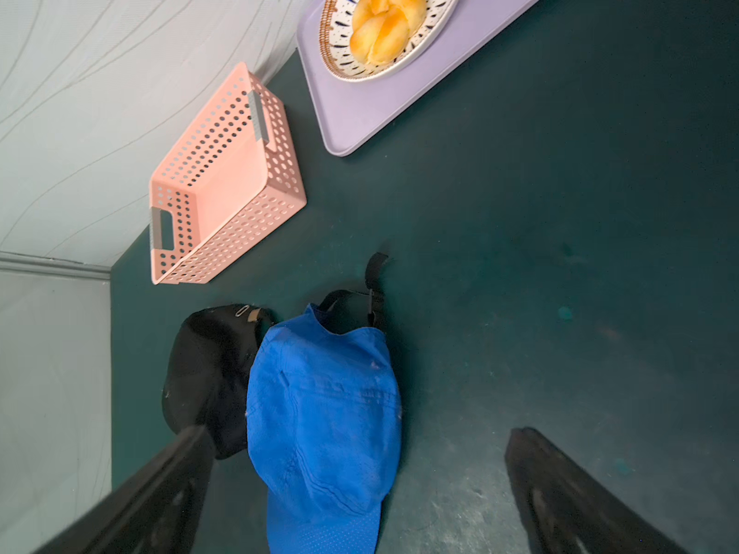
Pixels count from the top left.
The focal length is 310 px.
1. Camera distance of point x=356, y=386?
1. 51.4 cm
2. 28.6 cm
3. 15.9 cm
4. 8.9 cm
2.
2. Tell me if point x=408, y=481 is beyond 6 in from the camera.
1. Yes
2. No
1.
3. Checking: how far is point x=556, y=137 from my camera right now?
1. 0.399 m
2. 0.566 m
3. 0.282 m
3.
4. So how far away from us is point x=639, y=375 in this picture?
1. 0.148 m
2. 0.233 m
2.
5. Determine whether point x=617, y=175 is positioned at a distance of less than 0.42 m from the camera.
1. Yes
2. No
1.
